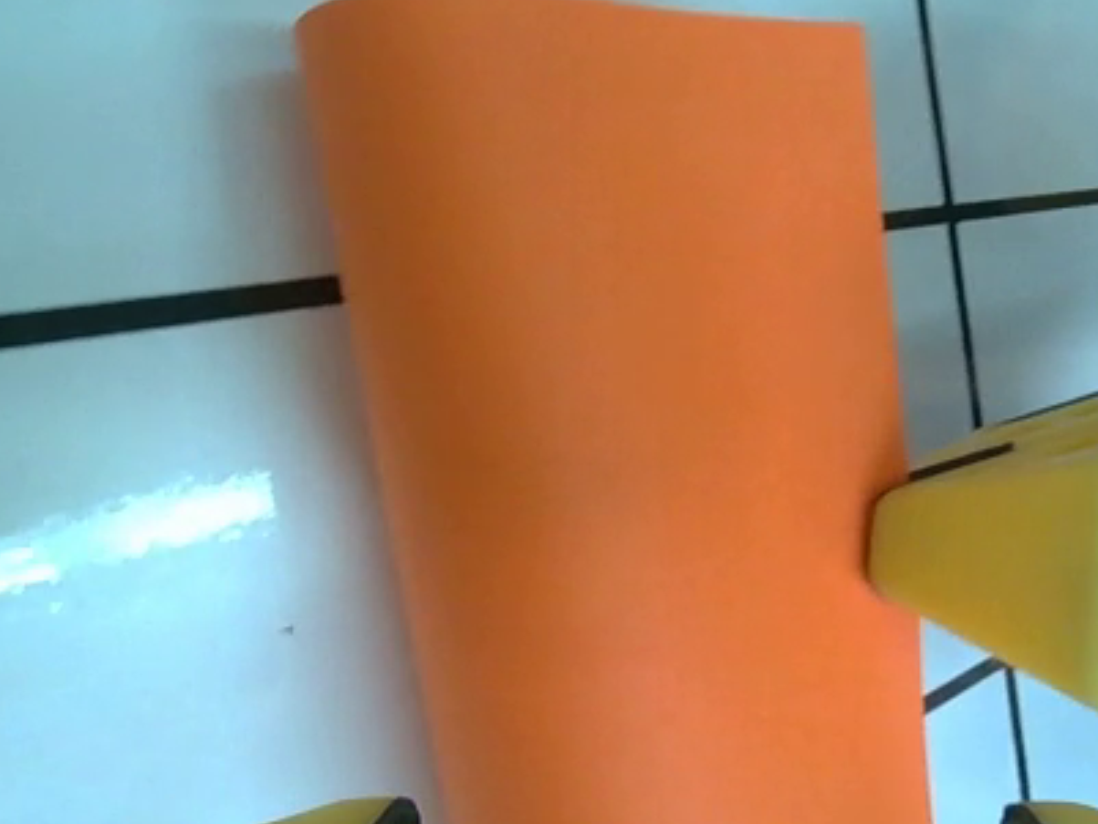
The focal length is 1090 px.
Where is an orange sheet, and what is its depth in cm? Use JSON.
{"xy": [606, 209], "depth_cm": 13.7}
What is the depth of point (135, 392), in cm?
12.8
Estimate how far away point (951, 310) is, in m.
0.23
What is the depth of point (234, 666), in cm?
13.6
